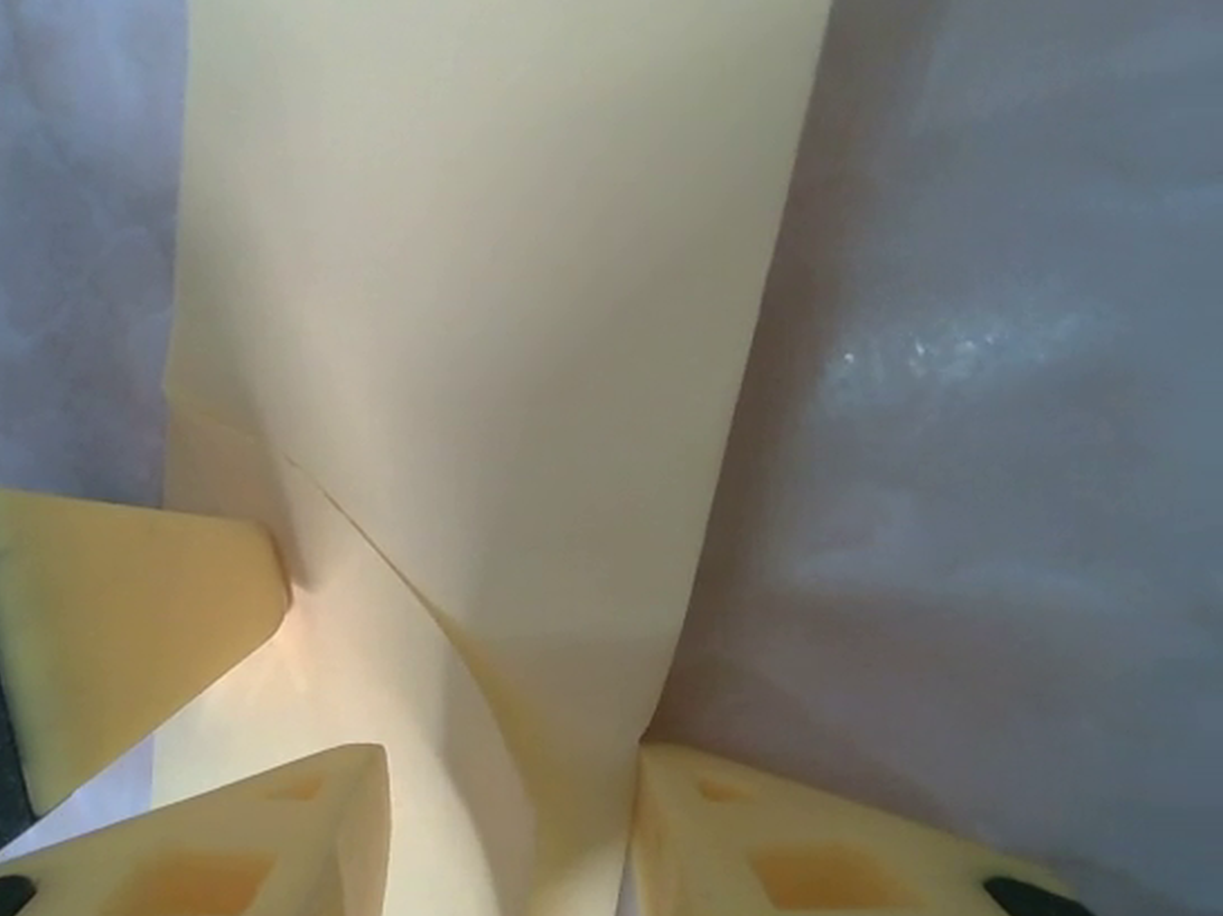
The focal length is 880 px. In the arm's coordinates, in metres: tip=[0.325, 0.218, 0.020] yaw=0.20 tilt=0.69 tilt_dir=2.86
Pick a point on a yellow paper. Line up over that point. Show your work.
Yellow paper: pixel (489, 151)
Spot straight below the gripper: (539, 766)
Gap right in the image ≈ -0.005 m
Gap up in the image ≈ 0.065 m
Image right, in the arm's axes = (cos(yaw), sin(yaw)) = (cos(0.20), sin(0.20)) = (0.980, 0.199)
Image up, in the arm's axes = (-sin(yaw), cos(yaw)) = (-0.199, 0.980)
Move = gap right * image right + gap up * image up = -0.005 * (0.980, 0.199) + 0.065 * (-0.199, 0.980) = (-0.018, 0.063) m
Target = tip + move = (0.325, 0.218) + (-0.018, 0.063) = (0.307, 0.281) m
Distance to move = sqrt((-0.018)^2 + 0.063^2) = 0.066 m
Lined up before moving (within 0.02 m)? 0.066 >= 0.02, so no
